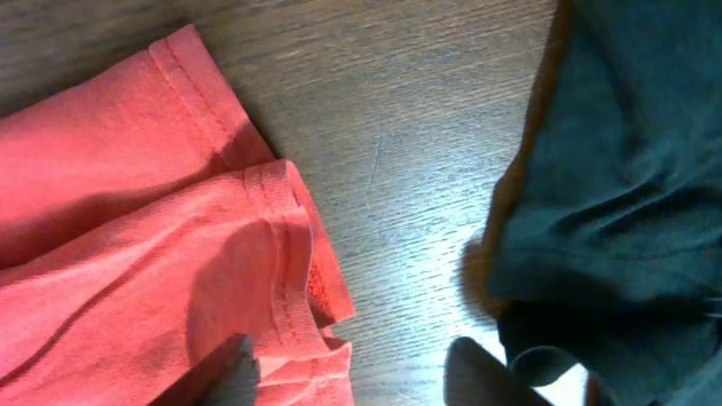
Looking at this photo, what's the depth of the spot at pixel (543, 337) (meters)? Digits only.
0.178
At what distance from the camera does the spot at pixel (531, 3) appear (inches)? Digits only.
5.9
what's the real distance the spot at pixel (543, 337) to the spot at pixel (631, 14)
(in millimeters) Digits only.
122
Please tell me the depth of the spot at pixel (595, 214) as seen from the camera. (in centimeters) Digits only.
17.4
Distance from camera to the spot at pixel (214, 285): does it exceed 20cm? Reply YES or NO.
NO
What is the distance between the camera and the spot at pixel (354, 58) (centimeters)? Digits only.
14.7
